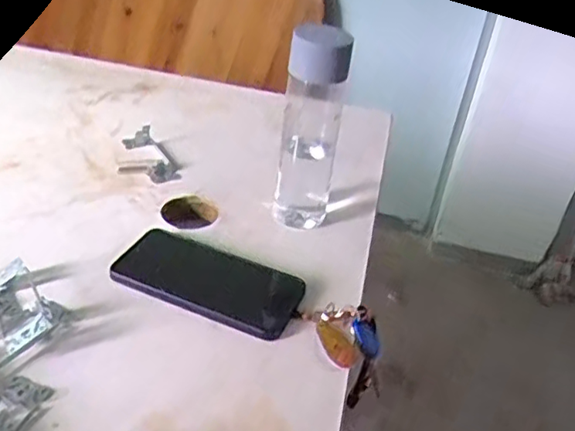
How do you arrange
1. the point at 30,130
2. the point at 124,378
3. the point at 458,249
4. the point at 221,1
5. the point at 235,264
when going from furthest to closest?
the point at 458,249 > the point at 221,1 > the point at 30,130 > the point at 235,264 > the point at 124,378

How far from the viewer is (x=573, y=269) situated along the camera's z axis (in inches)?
63.17

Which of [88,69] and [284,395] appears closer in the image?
[284,395]

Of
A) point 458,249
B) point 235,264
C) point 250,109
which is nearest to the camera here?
point 235,264

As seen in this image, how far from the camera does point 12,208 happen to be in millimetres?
605

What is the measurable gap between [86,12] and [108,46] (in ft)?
0.316

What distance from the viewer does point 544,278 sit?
1.571 metres

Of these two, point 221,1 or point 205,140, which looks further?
point 221,1

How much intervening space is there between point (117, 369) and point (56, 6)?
1339 mm

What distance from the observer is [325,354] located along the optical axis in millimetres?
492

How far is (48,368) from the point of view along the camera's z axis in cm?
45.8

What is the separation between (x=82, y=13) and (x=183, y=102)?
858mm

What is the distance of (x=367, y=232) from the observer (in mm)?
625

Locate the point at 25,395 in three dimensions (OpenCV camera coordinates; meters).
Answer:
(-0.186, 0.127, 0.432)

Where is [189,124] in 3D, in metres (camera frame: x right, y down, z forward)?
(-0.138, -0.129, 0.863)

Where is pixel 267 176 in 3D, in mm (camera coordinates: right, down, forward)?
(-24, -45, 700)

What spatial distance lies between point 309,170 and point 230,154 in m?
0.200

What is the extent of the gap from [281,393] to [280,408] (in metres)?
0.012

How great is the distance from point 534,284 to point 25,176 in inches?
52.02

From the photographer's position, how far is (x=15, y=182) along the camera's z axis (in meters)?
0.642

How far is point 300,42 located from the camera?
1.762 ft

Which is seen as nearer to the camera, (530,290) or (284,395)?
(284,395)

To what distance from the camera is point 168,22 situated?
1.559m
